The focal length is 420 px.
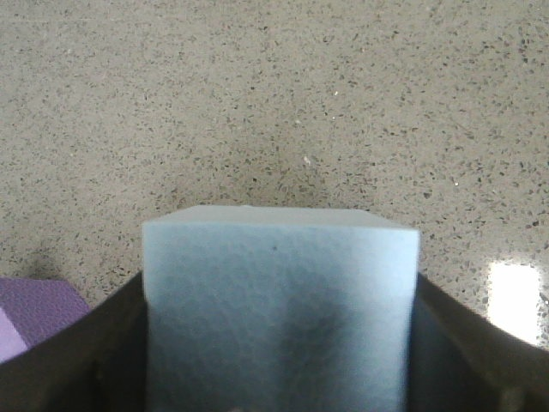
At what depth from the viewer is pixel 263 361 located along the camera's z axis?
0.089m

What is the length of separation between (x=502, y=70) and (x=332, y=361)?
7.94 inches

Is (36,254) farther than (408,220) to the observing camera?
Yes

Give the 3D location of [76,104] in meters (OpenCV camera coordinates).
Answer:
(-0.135, -0.056, 0.288)

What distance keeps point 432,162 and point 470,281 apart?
62mm

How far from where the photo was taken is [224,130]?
0.256m

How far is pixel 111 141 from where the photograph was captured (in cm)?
27.3

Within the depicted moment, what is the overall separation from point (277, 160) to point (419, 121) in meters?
0.081

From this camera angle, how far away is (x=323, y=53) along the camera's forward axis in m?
0.254

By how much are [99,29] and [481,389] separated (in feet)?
1.037

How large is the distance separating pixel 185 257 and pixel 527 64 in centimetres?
21.9

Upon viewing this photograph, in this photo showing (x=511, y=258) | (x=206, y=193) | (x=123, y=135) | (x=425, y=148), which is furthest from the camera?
(x=123, y=135)

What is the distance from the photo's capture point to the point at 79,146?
278 millimetres

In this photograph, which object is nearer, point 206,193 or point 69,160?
point 206,193

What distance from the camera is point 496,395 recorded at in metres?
0.062

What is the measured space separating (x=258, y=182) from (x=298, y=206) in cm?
2.8

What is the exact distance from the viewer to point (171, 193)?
0.253 m

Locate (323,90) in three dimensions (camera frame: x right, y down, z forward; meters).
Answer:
(0.029, -0.057, 0.248)

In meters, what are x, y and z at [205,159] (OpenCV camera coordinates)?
(-0.042, -0.017, 0.254)

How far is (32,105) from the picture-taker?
0.297 meters

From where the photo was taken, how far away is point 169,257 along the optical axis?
90 millimetres

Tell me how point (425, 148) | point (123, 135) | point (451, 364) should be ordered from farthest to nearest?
point (123, 135), point (425, 148), point (451, 364)
